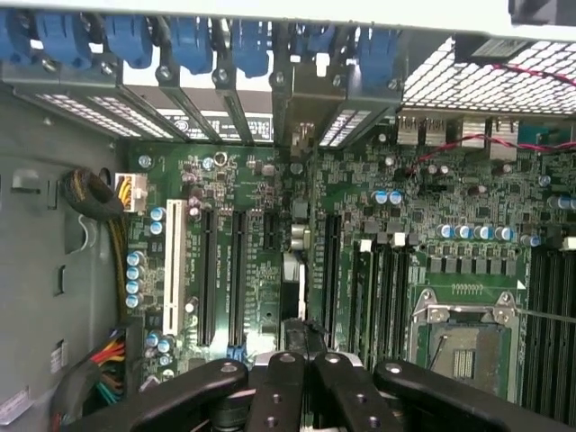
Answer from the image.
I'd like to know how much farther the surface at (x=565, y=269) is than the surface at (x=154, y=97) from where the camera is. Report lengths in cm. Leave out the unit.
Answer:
9.7
